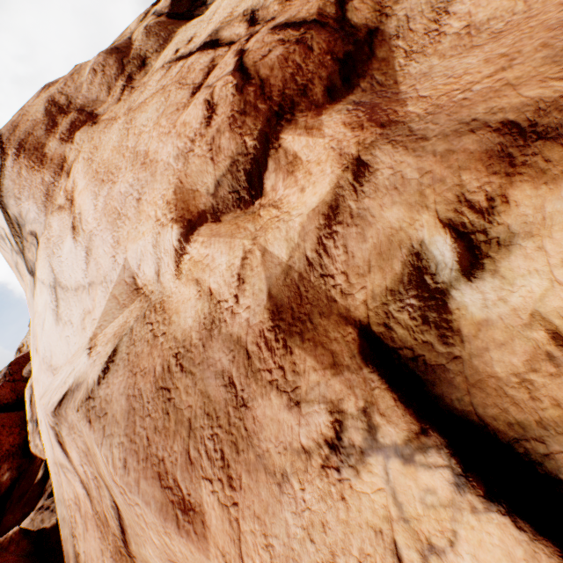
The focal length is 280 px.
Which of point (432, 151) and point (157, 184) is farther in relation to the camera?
point (157, 184)

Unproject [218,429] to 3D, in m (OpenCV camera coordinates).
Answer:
(-0.56, 1.31, 2.49)

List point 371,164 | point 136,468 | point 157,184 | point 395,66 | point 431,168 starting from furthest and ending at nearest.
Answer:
point 157,184 > point 395,66 > point 136,468 > point 371,164 > point 431,168

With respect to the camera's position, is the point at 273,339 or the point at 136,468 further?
the point at 136,468

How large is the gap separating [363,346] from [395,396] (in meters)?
0.42

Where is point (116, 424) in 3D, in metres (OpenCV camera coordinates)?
(-1.70, 1.47, 2.90)

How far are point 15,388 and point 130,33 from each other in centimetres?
1409

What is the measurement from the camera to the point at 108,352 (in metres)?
3.46

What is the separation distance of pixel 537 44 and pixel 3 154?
33.8ft

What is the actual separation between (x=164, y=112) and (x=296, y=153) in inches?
107

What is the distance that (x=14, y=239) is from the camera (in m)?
7.21

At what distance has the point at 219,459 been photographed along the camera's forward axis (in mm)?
2426

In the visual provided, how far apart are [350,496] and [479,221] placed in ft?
6.95

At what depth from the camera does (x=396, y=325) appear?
2.26 metres

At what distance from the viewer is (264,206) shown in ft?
10.2

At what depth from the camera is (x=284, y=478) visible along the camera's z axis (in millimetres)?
2148

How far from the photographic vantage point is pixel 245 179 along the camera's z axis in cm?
332

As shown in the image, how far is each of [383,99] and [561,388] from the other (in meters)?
2.88

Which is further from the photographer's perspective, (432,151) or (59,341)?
(59,341)

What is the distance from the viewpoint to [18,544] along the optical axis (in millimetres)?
5188

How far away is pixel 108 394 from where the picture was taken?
3086 mm

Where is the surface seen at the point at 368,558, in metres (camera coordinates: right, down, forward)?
(0.54, 1.74, 1.77)

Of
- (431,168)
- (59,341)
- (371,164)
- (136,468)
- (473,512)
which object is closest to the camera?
(473,512)
